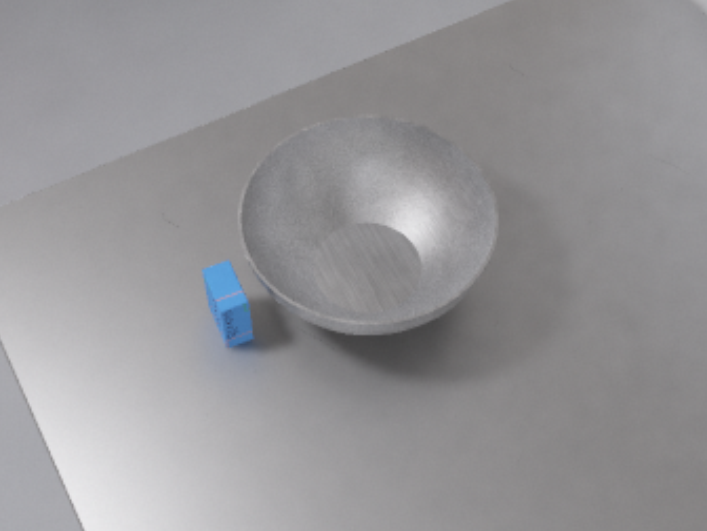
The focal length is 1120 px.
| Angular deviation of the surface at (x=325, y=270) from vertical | 89° |
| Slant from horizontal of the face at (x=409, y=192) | 44° |
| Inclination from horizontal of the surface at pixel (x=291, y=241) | 41° |
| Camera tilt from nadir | 34° |
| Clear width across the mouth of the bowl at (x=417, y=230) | 21.2 centimetres |
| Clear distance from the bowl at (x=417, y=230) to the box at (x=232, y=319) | 1.4 centimetres |
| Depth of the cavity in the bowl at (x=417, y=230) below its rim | 8.0 centimetres |
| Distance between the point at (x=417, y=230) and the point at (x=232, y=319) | 19.6 centimetres |
